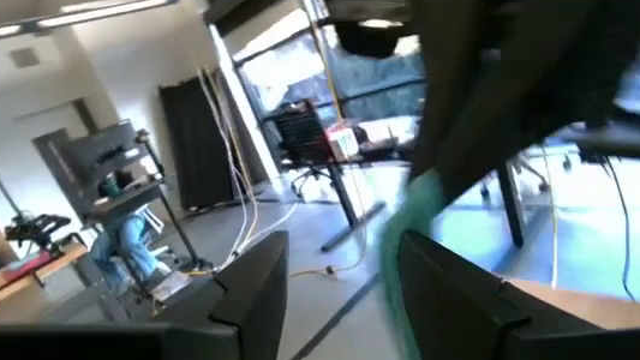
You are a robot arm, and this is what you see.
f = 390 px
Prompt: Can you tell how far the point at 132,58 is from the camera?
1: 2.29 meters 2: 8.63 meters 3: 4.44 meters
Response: 3

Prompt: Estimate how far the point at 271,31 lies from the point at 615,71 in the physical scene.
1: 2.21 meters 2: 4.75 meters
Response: 2

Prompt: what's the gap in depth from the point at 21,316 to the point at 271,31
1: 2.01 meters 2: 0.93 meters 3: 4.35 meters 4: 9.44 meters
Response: 1

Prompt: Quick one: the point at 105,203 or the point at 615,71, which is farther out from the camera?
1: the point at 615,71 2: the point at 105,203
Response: 2

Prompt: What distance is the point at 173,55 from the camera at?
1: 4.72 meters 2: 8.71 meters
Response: 1

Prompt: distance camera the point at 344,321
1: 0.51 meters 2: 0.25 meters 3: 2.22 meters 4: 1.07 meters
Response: 3

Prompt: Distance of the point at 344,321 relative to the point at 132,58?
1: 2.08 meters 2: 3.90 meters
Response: 2

